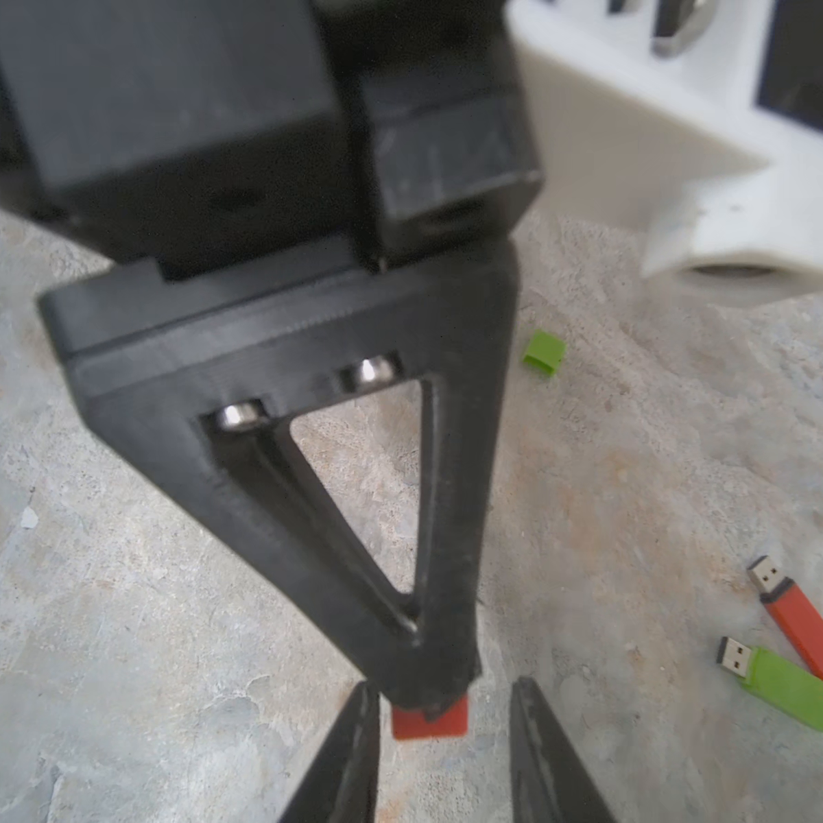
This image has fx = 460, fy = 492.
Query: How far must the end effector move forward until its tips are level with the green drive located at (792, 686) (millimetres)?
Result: approximately 74 mm
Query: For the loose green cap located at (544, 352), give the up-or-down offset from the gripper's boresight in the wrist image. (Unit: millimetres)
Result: 17 mm up
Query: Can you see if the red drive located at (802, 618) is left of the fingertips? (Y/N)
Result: N
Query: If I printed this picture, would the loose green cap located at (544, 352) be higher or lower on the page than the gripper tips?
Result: higher
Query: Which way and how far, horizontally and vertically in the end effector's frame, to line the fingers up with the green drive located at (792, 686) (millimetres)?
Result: 152 mm right, then 94 mm down
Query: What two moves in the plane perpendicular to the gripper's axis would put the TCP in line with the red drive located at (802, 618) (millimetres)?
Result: 164 mm right, then 77 mm down
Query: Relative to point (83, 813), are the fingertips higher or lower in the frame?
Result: higher
